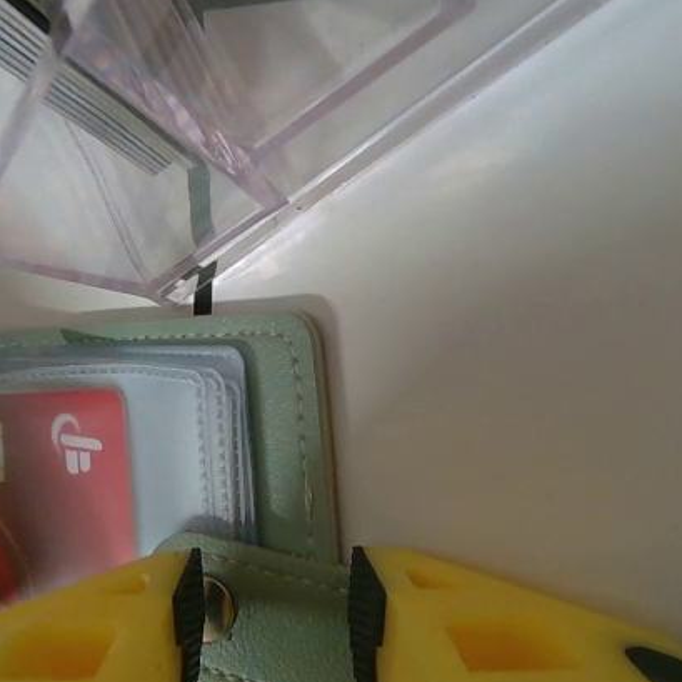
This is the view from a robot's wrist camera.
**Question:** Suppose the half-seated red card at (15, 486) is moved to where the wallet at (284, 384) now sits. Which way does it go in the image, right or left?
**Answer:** Right.

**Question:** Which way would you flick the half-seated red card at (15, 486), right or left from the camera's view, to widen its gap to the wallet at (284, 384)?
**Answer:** Left.

